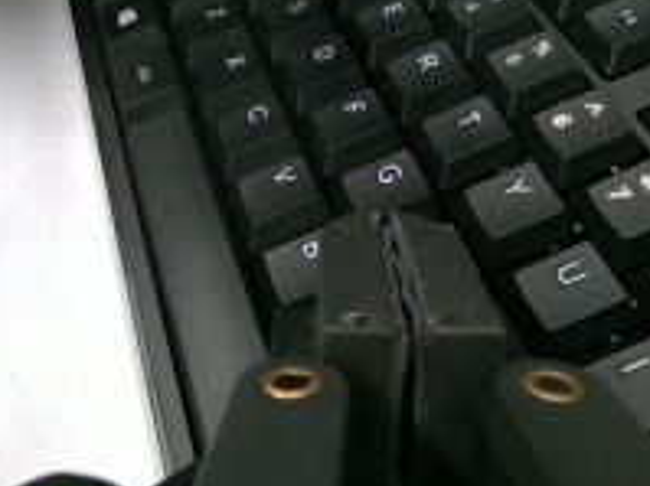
In the depth comparison of point 11,236 and point 289,210, the closer one is point 289,210.
Along the camera's viewing axis, point 390,187 is 13.6 cm out.
The camera depth at point 573,220 is 12.9 cm.
Looking through the camera, point 609,63 is about 14.2 cm away.
Point 292,154 and point 253,30 differ in depth, and the closer of them is point 292,154.
Point 573,220 and point 253,30 sit about 9.0 cm from each other.
